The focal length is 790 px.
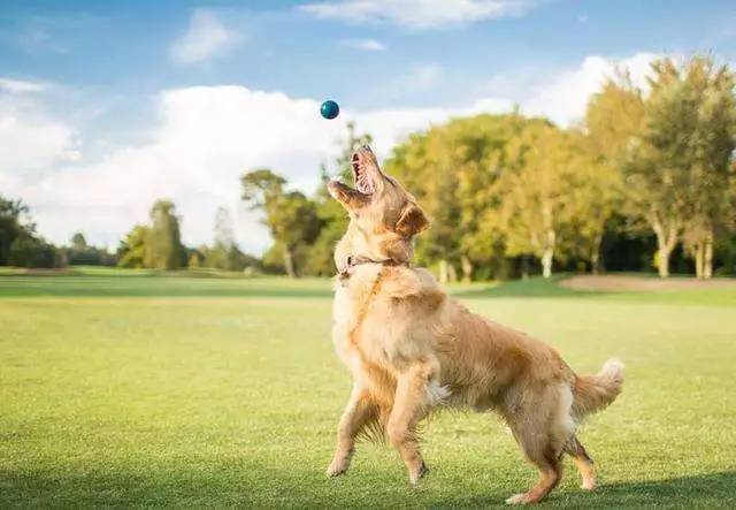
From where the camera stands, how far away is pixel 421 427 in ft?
15.9

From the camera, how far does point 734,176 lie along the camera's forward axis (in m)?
40.4

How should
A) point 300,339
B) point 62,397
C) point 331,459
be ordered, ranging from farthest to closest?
point 300,339 > point 62,397 > point 331,459

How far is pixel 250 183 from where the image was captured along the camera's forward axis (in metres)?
77.8

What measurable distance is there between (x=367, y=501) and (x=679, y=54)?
40214mm

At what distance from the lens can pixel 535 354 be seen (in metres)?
5.04

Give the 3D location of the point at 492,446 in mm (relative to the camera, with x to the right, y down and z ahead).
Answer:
(988, 1511, 6238)

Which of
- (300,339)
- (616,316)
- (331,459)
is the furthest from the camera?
(616,316)

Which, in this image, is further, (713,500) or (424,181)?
(424,181)

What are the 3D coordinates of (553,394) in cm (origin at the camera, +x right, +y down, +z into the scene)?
(116, 87, 493)

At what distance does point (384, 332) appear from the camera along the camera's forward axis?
4.79m

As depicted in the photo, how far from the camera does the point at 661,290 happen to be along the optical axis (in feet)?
108

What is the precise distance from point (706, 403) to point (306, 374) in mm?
4636

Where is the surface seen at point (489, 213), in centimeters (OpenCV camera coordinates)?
(786, -268, 5106)

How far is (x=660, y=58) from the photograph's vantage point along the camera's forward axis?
40.3 m

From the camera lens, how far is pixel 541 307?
25.6 metres

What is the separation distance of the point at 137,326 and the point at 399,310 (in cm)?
1200

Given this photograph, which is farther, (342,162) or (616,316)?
(342,162)

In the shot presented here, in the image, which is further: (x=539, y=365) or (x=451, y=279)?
(x=451, y=279)

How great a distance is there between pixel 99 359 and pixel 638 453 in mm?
7304

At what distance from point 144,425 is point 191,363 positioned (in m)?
4.04

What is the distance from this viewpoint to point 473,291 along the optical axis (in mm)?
39938

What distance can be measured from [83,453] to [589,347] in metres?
9.87
